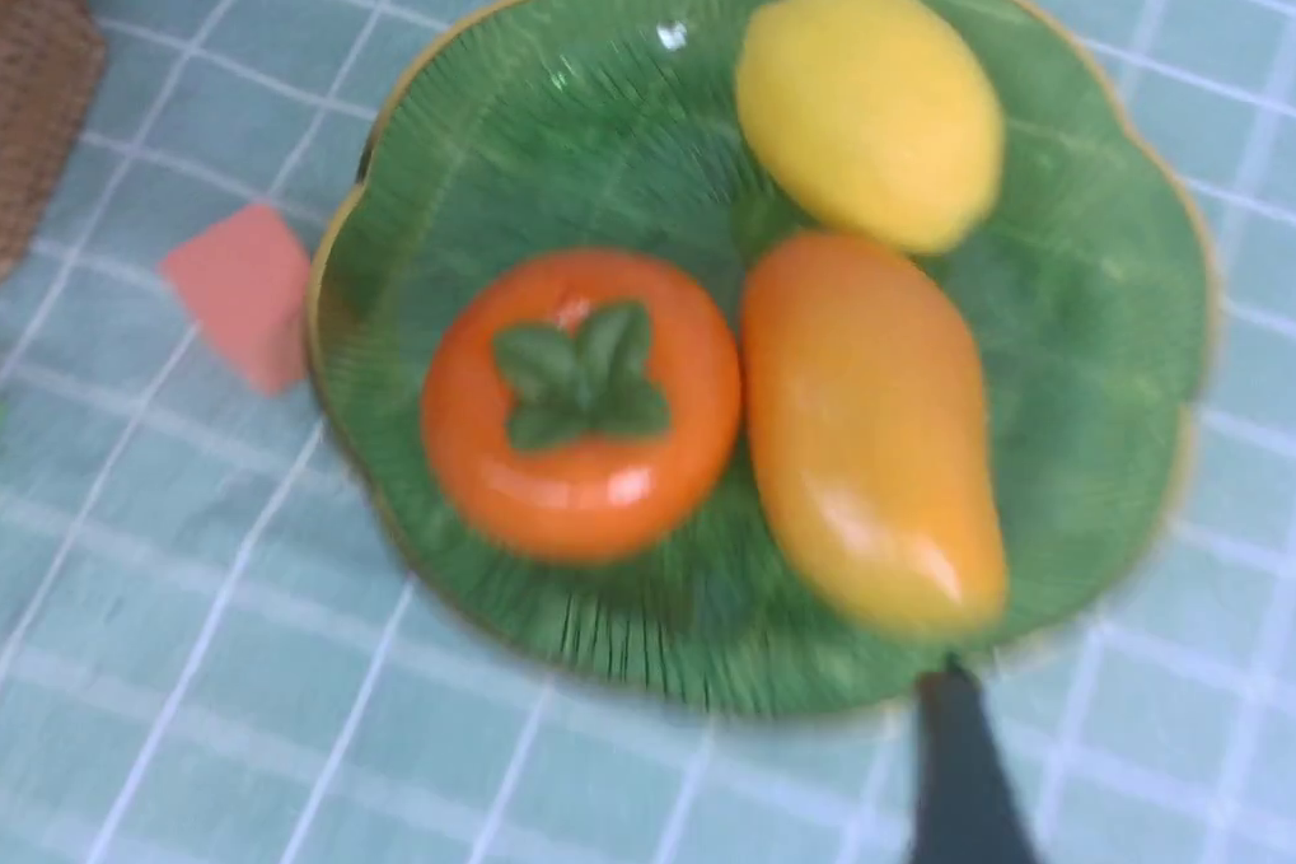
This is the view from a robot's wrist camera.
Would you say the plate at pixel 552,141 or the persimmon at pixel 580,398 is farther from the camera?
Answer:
plate
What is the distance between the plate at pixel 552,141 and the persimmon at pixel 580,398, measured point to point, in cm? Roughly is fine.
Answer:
12
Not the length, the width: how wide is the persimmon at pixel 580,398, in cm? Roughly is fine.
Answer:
9
